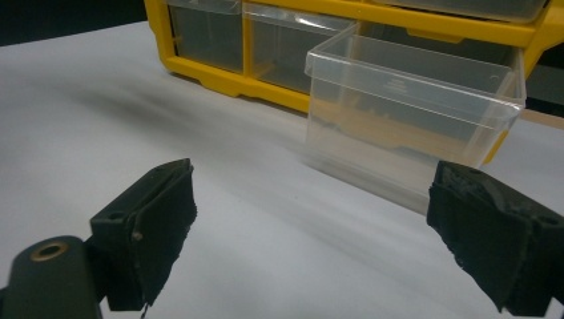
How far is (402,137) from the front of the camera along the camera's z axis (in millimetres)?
185

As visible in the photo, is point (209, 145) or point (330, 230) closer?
point (330, 230)

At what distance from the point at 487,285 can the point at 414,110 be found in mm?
119

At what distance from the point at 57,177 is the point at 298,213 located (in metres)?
0.19

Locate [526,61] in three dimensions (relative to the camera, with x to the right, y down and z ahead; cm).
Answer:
(16.8, -6.7, 19.8)

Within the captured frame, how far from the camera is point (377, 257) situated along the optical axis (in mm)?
183

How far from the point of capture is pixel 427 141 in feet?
0.58

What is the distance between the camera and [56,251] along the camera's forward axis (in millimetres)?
60

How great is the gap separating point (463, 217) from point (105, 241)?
8.7cm

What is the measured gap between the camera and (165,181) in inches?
3.02

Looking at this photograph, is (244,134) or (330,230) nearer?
(330,230)

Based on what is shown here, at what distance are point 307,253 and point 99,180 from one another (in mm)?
171

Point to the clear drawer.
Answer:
(406, 113)

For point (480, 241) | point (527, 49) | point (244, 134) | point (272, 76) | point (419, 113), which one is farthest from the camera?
point (272, 76)

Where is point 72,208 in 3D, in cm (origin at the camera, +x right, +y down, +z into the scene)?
(-14.7, 3.5, 20.2)

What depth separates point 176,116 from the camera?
1.018ft

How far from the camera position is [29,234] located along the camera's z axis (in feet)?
0.60

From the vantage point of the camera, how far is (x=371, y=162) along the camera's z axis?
209 mm
